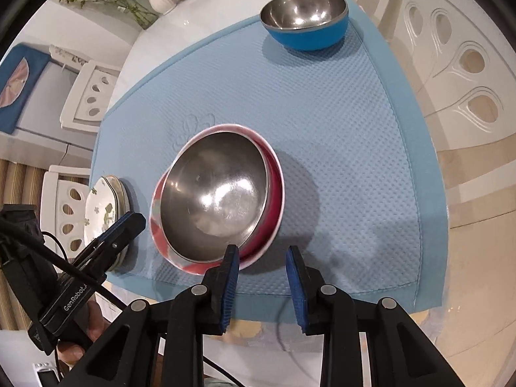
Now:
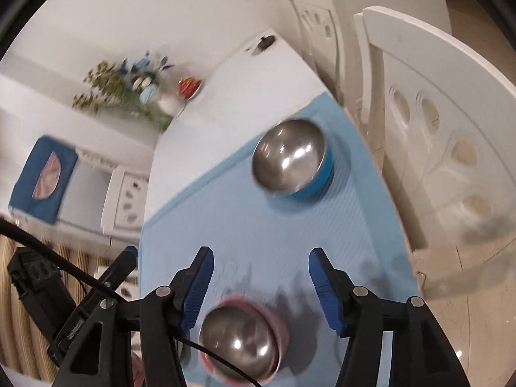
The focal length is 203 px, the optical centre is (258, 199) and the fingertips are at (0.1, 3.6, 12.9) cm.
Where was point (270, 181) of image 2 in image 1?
[277, 26]
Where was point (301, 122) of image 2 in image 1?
out of view
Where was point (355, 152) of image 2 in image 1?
[368, 33]
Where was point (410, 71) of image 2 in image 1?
out of view
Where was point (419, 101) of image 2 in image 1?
[434, 16]
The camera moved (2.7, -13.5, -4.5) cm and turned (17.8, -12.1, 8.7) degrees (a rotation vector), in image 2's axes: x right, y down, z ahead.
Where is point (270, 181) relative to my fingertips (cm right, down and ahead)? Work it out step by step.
In image 1: (277, 26)
Lens distortion: too large to triangulate
Depth ≈ 29.3 cm
Right of the camera = (x - centre x) · depth / focal length = (270 - 258) · 29.3 / 203 = 1.7 cm
Down from the camera = (y - centre y) · depth / focal length = (181 - 199) · 29.3 / 203 = -2.6 cm
From the fingertips = (right, down, depth) - fingertips = (1.7, -2.6, 29.3) - (0.1, 3.6, 12.9) = (1.6, -6.2, 16.4) cm
If I closed now, would that point be between the fingertips? no
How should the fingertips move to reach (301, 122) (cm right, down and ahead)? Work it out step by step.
In image 1: out of view, so can't triangulate
Depth ≈ 27.0 cm
Right of the camera ≈ 6.1 cm
Down from the camera ≈ -11.0 cm
From the fingertips = (right, down, depth) - fingertips = (6.1, -11.0, 27.0) - (0.1, 3.6, 12.9) = (6.0, -14.6, 14.1) cm
If I closed now, would that point be between the fingertips? no
